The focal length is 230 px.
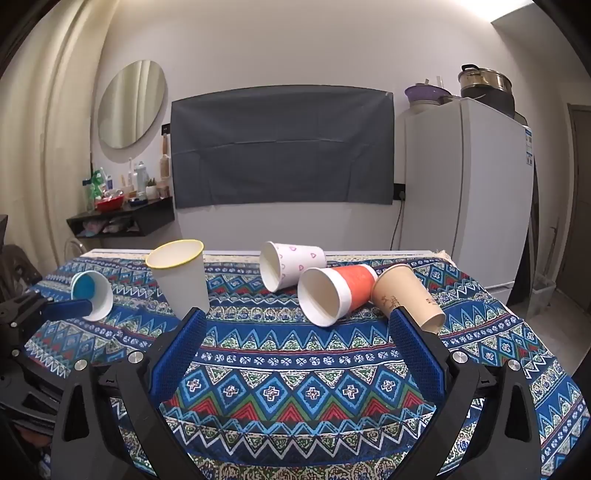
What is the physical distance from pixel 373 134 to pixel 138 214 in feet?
3.841

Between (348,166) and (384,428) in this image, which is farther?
(348,166)

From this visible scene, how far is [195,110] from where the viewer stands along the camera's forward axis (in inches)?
37.08

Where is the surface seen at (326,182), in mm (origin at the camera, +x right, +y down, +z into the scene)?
(153, -302, 1055)

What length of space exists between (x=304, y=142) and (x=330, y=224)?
16.70 inches

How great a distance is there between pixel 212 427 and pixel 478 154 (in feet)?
2.953

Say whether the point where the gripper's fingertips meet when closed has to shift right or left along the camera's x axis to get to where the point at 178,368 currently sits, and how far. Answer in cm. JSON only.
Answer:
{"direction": "left", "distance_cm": 4.8}

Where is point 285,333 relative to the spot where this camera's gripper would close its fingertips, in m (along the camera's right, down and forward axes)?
(-0.011, 0.066, 0.122)

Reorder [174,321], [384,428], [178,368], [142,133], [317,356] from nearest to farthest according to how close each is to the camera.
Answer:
[178,368], [384,428], [317,356], [174,321], [142,133]

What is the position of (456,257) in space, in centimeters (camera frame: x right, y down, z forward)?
(57.5, 4.1, 65.7)

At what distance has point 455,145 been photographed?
0.596m

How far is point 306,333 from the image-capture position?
252 mm

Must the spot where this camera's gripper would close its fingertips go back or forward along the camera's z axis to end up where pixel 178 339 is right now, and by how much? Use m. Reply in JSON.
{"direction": "back", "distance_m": 0.049}

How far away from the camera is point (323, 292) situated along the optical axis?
27.0cm

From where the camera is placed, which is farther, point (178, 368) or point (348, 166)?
point (348, 166)

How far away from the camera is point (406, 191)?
105.3cm

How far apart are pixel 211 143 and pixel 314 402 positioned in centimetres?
114.1

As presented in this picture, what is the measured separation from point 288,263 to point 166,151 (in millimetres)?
1109

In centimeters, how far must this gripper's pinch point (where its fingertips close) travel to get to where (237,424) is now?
11.7

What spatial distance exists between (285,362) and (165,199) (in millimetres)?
1130

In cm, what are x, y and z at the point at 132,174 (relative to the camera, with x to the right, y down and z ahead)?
(-93.0, -41.2, 101.3)

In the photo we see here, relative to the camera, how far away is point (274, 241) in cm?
116.3

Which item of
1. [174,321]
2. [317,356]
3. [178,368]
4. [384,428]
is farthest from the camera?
[174,321]

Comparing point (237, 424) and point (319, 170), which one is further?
point (319, 170)

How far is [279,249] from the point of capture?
1.052ft

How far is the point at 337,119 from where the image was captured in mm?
958

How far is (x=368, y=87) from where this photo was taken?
0.900 meters
